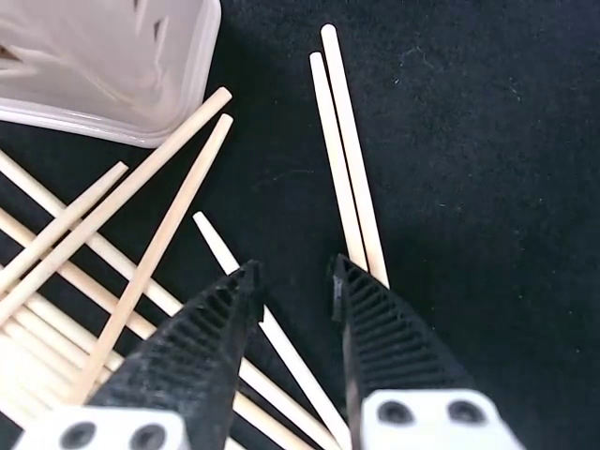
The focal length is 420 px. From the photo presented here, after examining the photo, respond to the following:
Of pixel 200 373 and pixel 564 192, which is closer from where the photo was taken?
pixel 200 373

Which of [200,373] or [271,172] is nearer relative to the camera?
[200,373]

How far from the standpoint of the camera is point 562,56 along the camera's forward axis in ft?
0.55

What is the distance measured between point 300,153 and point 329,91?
0.03 metres

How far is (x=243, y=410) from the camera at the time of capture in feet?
0.50

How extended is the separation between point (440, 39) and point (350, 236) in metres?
0.09

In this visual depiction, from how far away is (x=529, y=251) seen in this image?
16.0 centimetres

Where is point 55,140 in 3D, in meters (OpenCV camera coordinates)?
(-0.092, -0.031, 0.165)

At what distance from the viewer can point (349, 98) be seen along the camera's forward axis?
166 mm

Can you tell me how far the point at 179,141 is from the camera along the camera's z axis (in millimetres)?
159

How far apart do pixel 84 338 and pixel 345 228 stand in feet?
0.34

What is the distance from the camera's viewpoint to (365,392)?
3.34 inches

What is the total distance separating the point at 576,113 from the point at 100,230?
188 millimetres

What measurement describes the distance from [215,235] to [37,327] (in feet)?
0.24

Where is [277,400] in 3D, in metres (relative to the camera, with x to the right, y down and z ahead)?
(-0.006, 0.064, 0.151)

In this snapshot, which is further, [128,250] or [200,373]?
[128,250]

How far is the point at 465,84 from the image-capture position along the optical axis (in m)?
0.17

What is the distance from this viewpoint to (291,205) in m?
0.16

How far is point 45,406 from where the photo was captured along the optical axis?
15.2 centimetres

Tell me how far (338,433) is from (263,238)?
0.244 feet

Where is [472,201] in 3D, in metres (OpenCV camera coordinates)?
(0.068, -0.007, 0.162)
